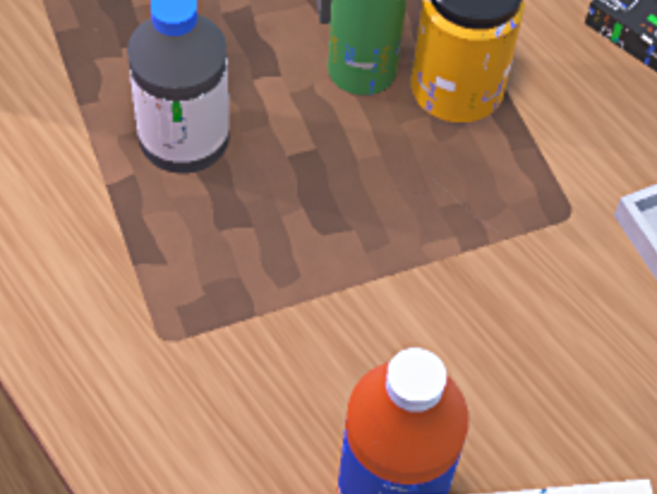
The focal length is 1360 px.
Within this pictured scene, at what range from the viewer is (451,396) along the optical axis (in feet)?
2.458

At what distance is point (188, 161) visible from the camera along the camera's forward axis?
0.967 m

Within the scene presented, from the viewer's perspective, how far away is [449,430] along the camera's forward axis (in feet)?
2.439

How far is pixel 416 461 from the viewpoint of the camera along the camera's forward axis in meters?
0.741

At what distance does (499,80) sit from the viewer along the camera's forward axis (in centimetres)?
97.8

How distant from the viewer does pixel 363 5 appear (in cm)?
93.1
